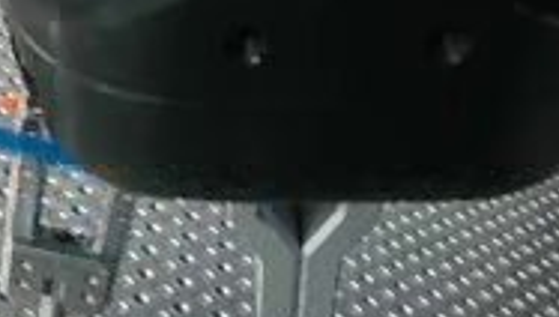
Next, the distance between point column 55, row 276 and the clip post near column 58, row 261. approx. 0.006 meters
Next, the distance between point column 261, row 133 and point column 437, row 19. approx. 0.019 meters
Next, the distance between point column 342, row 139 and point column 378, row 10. approx. 0.014 meters
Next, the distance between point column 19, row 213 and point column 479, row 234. approx. 0.382 meters
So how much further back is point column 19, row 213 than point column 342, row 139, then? approx. 0.157 meters
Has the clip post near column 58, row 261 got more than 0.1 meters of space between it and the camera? yes
